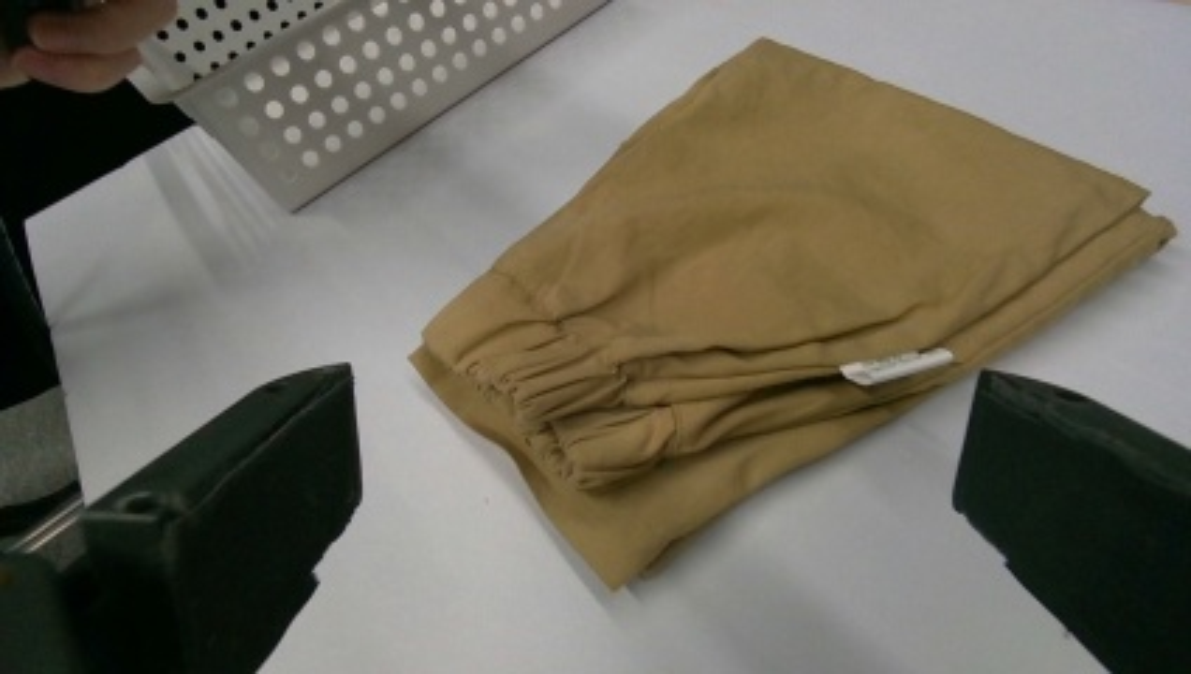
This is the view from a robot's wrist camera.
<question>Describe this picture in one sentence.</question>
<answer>A folded tan garment with a gathered elastic edge lies on a white surface between two dark gripper jaws.</answer>
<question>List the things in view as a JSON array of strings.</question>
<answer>["folded tan garment", "white tag", "light-coloured basket with round holes", "white tabletop", "two dark gripper jaws", "part of a hand"]</answer>
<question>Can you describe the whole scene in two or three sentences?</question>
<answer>A folded tan piece of clothing with a gathered edge and a white tag lies on a white tabletop. Two dark gripper jaws reach in from the lower left and lower right. Behind the clothing is a light-coloured basket with round holes, and part of a person's hand shows in the top left corner.</answer>
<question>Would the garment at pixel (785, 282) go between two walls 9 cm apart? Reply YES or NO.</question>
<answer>NO</answer>
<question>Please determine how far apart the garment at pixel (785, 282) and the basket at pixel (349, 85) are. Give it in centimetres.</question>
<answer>25.7 cm</answer>
